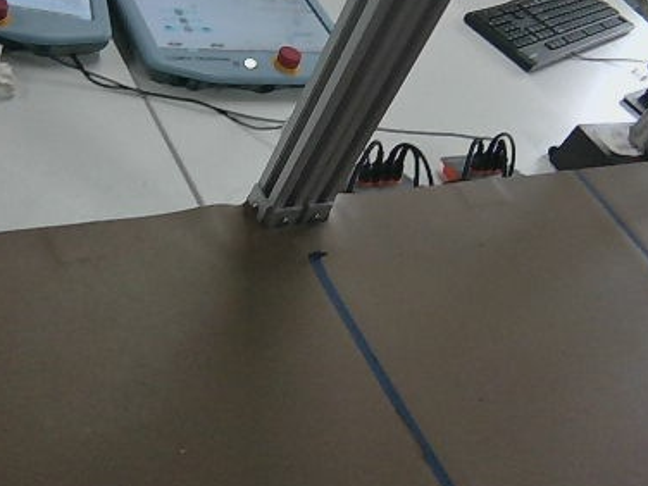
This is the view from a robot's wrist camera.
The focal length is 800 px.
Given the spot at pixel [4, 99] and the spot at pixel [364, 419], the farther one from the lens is the spot at pixel [4, 99].
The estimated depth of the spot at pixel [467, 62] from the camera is 1210 mm.
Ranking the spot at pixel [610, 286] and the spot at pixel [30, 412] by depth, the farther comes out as the spot at pixel [610, 286].
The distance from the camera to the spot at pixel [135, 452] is 480 mm.
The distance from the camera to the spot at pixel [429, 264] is 703 mm.
